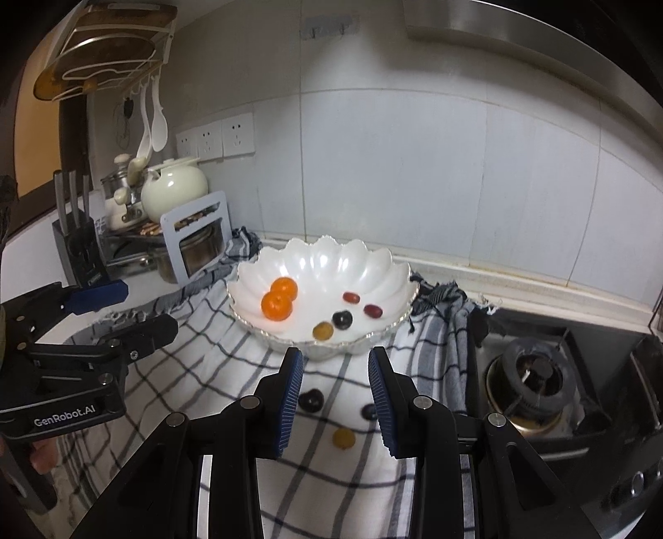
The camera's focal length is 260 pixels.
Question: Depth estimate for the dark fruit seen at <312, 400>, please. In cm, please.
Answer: 25.3

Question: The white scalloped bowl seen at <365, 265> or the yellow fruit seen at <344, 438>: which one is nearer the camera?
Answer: yellow fruit

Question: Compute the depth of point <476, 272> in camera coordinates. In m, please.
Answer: 0.440

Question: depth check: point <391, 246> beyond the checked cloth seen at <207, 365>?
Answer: Yep

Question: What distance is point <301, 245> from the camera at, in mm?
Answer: 485

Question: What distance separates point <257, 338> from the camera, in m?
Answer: 0.357

